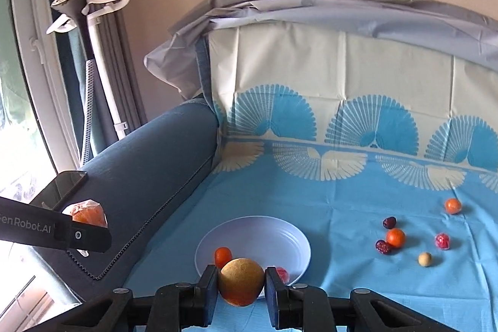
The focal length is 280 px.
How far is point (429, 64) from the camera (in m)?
0.548
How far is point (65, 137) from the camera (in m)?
1.026
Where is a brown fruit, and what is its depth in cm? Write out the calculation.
Pixel: (241, 276)
Edges: (236, 306), (245, 258)
Apparent size = sqrt((245 - 236)^2 + (306 - 258)^2) = 49 px
Physical size ≈ 2.3 cm
Distance from the camera = focal length * physical size / apparent size = 280 * 2.3 / 49 = 13.1 cm
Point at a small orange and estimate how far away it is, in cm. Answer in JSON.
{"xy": [395, 237], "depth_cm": 43.9}
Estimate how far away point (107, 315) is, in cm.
7.3
